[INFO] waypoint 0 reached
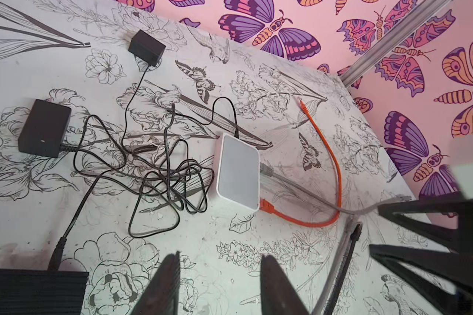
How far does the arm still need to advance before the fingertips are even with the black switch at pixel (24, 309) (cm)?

4.5

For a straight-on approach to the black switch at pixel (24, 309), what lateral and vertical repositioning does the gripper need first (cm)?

left 13.8, down 10.2

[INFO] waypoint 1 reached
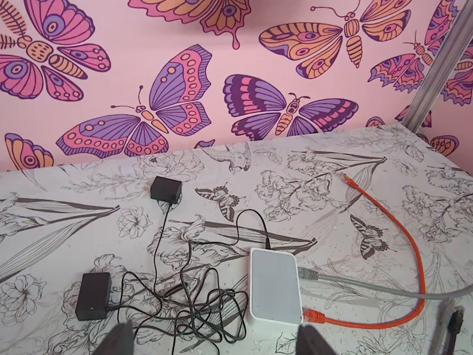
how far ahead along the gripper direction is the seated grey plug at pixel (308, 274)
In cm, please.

27.3

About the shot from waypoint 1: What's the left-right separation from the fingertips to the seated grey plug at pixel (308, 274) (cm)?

right 14.9

